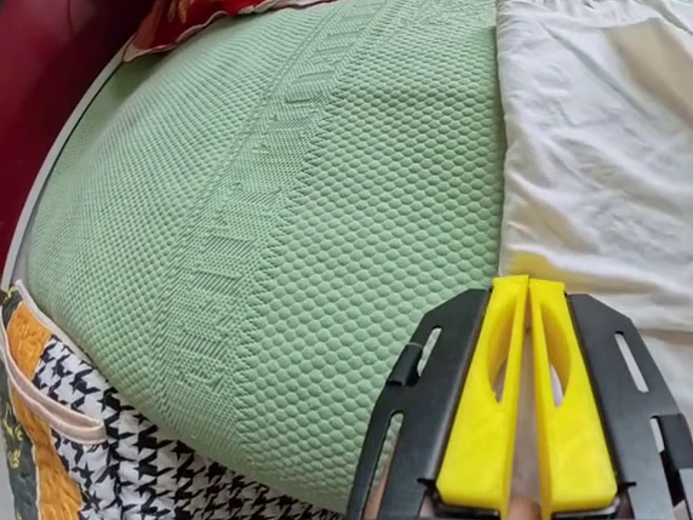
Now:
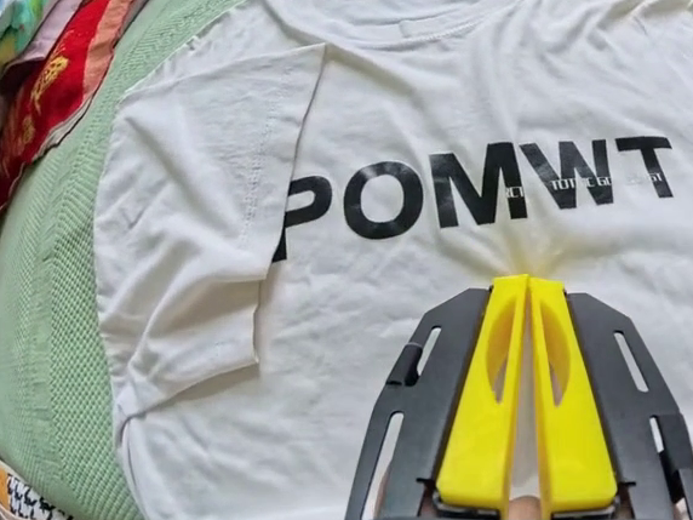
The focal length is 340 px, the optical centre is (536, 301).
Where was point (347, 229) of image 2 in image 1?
out of view
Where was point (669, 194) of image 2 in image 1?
out of view
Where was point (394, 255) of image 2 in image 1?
out of view
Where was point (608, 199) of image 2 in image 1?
out of view
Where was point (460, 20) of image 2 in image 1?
out of view
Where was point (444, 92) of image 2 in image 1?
out of view
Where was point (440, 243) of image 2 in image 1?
out of view
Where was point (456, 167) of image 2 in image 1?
out of view
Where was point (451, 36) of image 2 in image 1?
out of view
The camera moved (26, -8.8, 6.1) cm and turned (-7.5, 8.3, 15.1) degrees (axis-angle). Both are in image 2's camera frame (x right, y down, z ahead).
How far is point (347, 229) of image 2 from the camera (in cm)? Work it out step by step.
Same point in image 1: out of view, so can't triangulate
Depth by eye ≈ 17.5 cm
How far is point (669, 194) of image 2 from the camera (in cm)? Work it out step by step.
Same point in image 1: out of view, so can't triangulate
Depth by eye ≈ 21.2 cm
